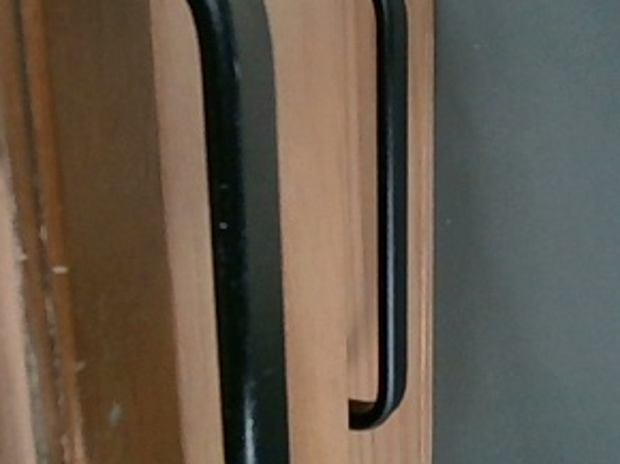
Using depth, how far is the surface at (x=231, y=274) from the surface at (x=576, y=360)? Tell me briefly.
approx 0.302 metres
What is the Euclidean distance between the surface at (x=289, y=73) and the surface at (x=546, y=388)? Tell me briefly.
Close to 0.261 metres.
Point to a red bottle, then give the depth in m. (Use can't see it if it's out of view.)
can't see it
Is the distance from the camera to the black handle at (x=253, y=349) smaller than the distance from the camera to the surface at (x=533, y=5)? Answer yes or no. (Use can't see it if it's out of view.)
yes
